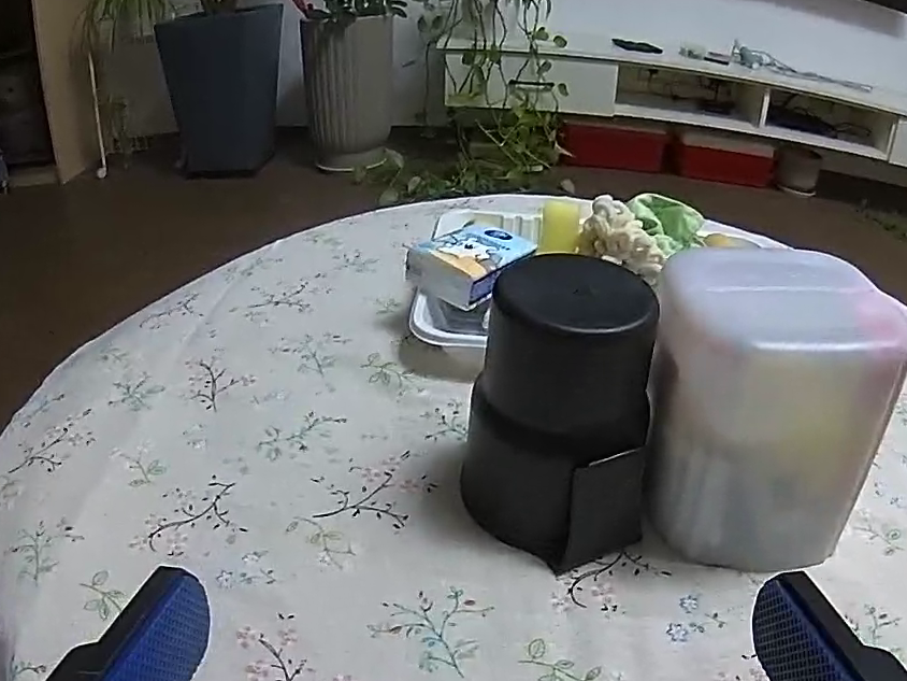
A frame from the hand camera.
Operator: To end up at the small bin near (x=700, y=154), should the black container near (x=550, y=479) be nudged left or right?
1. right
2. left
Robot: 1
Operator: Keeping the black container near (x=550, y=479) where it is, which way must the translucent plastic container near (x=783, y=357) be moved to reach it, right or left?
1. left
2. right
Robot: 1
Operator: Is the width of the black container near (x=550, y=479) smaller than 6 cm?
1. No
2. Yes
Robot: 1
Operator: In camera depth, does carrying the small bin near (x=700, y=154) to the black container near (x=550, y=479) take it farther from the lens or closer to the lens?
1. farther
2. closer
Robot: 2
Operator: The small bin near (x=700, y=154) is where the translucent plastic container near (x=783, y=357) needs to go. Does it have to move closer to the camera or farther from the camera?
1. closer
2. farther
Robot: 2
